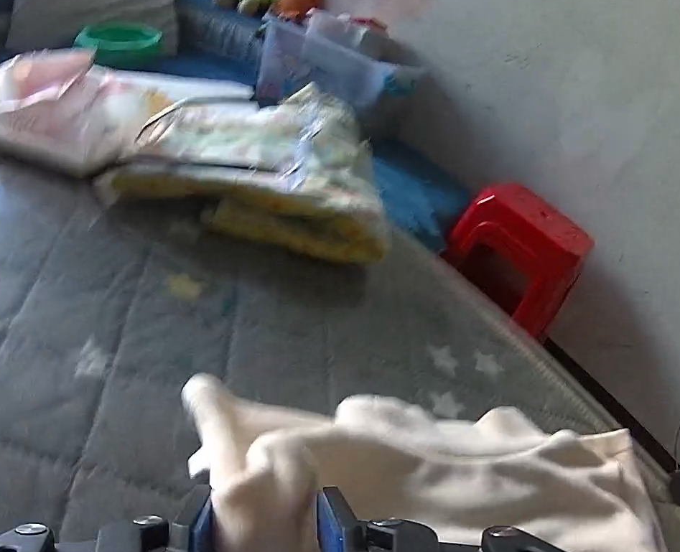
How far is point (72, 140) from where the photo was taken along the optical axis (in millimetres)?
328

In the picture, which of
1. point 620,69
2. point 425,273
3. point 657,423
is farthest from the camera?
point 657,423

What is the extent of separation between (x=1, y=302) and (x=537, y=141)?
4.769 feet

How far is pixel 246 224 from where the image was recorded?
13.45 inches

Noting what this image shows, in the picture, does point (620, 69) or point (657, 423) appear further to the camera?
point (657, 423)

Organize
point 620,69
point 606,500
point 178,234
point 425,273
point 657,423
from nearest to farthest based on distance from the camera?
point 606,500
point 178,234
point 425,273
point 620,69
point 657,423

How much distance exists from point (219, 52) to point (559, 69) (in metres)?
1.098

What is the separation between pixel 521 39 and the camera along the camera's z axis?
136.4cm

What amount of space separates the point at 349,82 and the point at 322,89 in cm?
8.6

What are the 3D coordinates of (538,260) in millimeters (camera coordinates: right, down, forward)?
(453, -47, 1165)

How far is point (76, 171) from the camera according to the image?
0.337 metres

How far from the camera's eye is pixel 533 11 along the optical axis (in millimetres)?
1313

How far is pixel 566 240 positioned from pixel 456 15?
763 millimetres

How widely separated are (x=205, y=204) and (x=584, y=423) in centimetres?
29.7

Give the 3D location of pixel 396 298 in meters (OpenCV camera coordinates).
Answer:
(0.038, 0.014, 0.359)

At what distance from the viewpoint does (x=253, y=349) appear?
0.270m

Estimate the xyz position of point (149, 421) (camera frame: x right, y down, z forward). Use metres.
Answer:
(-0.081, 0.061, 0.211)

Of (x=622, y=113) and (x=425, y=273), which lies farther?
(x=622, y=113)

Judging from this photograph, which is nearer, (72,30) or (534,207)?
(534,207)

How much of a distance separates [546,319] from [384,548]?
128.7 centimetres

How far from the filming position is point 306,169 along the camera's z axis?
379 millimetres

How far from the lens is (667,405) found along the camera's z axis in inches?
51.90

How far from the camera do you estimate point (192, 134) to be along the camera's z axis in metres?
0.412
